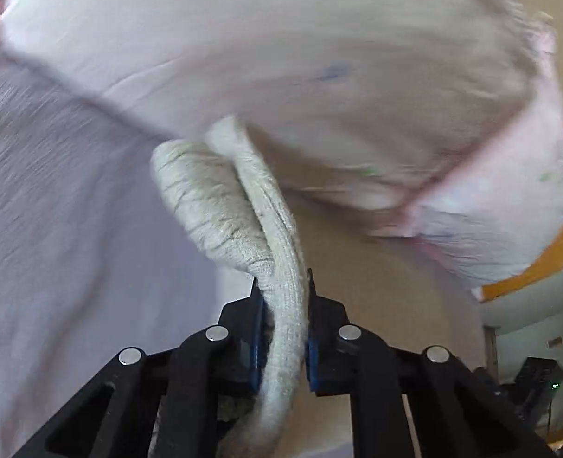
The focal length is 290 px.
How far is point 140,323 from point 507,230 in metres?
0.487

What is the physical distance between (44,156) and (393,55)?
25.9 cm

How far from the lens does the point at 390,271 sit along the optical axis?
1.137ft

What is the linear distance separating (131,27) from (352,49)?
0.147 metres

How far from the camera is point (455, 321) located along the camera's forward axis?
0.445 m

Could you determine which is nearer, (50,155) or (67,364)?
(67,364)

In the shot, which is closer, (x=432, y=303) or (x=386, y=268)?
(x=386, y=268)

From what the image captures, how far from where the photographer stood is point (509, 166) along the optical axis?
300 mm

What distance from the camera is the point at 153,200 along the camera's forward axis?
18.4cm

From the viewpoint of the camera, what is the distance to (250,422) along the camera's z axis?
7.3cm

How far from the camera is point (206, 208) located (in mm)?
110

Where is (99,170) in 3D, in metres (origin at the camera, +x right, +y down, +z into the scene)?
(-0.123, -0.037, 0.162)

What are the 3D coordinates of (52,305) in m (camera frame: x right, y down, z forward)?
(-0.128, 0.045, 0.119)

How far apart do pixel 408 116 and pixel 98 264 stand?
10.43 inches

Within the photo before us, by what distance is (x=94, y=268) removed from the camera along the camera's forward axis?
0.144m

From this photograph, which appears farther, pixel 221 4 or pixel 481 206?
pixel 481 206

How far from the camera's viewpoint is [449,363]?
0.063 metres
